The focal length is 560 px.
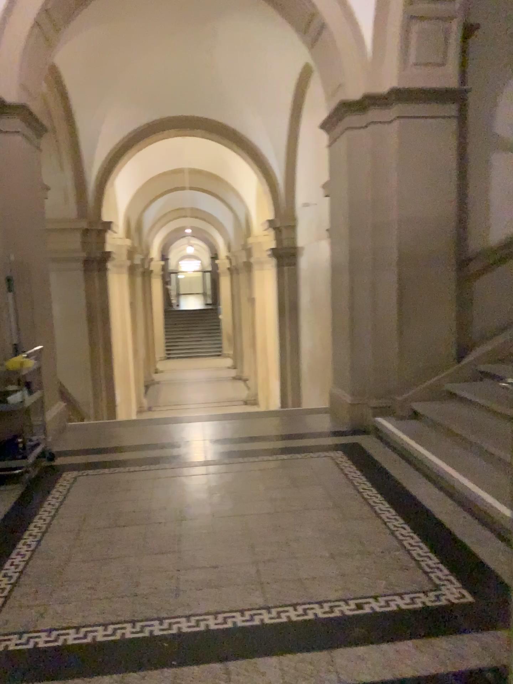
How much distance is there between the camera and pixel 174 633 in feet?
7.70

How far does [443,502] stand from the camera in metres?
3.61

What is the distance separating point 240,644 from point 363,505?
5.07ft

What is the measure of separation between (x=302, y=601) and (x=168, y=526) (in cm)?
111

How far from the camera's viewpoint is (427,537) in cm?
313

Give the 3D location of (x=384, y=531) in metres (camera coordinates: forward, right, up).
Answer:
(3.21, 0.73, -1.09)

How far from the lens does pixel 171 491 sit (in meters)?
3.93

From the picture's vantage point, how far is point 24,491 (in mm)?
3998

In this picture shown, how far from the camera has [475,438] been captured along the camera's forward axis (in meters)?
4.12

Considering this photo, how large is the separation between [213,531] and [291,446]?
5.64 ft

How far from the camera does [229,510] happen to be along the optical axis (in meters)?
3.58

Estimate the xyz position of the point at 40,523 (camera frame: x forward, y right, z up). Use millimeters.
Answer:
(3469, -1339, -1131)

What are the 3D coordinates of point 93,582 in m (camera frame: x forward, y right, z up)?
(2.77, -0.81, -1.19)

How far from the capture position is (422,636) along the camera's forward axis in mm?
2293

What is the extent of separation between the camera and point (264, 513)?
3.52 metres
